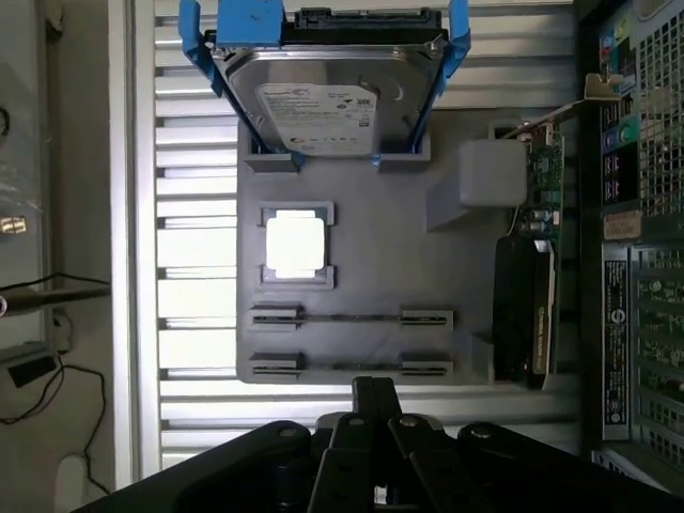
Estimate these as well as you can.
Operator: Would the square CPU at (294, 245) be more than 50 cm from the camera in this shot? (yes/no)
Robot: No
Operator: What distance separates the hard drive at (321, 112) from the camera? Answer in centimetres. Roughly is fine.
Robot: 23 cm
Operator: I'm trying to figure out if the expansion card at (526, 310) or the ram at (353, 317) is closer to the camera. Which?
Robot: The expansion card
